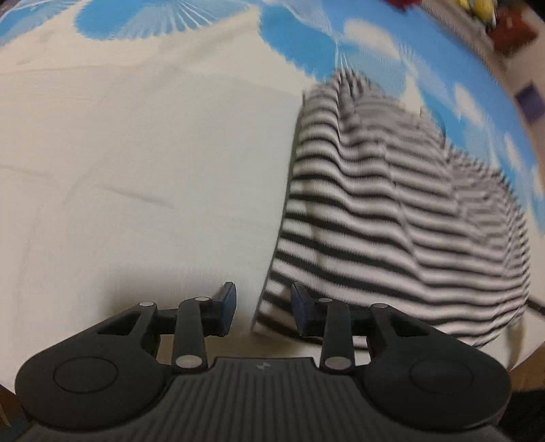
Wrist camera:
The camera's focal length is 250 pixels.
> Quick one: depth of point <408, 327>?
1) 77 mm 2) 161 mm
1)
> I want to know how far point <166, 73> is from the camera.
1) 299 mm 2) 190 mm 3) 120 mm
2)
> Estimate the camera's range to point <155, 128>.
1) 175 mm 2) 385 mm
1)
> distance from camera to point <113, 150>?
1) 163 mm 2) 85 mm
1)
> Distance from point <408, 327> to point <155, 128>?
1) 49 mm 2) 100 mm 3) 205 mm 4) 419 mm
3)
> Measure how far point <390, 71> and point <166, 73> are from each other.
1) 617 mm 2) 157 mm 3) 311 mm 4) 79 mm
3)
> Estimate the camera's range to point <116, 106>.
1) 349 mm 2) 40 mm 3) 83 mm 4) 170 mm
4)
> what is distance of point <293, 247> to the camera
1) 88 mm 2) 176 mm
2)
